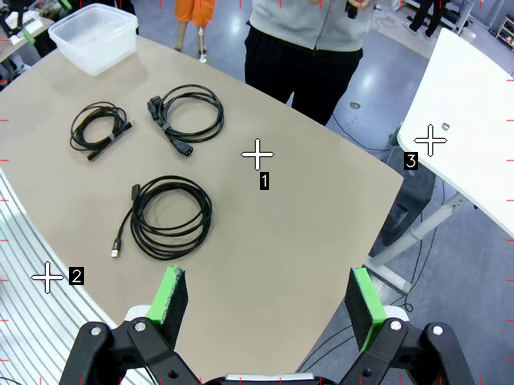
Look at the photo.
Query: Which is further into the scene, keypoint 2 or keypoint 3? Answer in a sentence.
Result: Between keypoint 2 and keypoint 3, the one lying at greater depth is keypoint 3.
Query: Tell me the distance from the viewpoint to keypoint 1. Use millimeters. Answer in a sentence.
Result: Seen from the camera, keypoint 1 lies at a depth of 605 millimetres.
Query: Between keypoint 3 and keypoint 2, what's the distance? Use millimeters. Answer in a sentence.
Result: As the crow flies, keypoint 3 to keypoint 2 is 966 millimetres.
